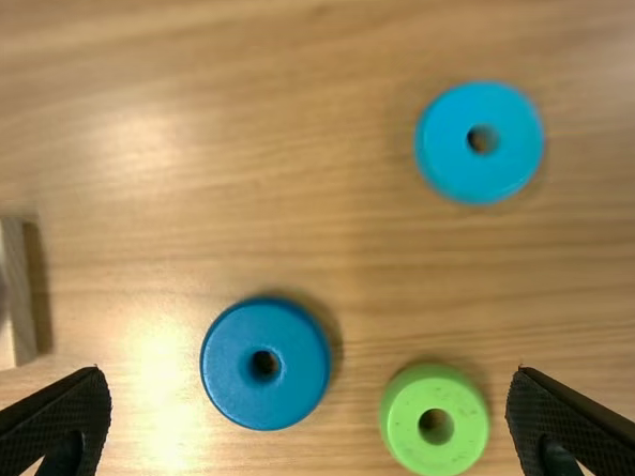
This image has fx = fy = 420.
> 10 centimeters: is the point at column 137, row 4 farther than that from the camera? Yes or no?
Yes
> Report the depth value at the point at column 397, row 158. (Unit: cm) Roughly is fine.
Somewhere near 23 centimeters.
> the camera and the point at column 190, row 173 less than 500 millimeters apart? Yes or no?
Yes
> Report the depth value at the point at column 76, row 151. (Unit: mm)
238 millimeters, roughly.
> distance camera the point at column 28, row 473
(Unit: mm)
It's 230 millimeters away.
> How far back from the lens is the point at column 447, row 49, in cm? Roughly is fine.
It's about 23 centimeters away.
